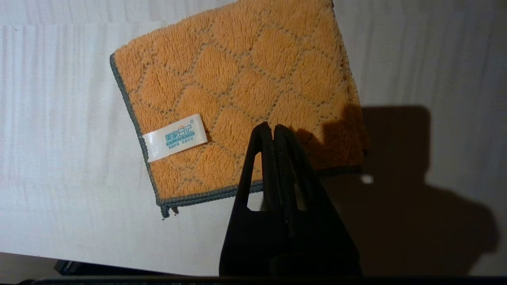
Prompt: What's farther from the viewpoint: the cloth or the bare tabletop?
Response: bare tabletop

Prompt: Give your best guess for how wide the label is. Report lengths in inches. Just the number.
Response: 0.9

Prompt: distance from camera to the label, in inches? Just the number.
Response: 7.5

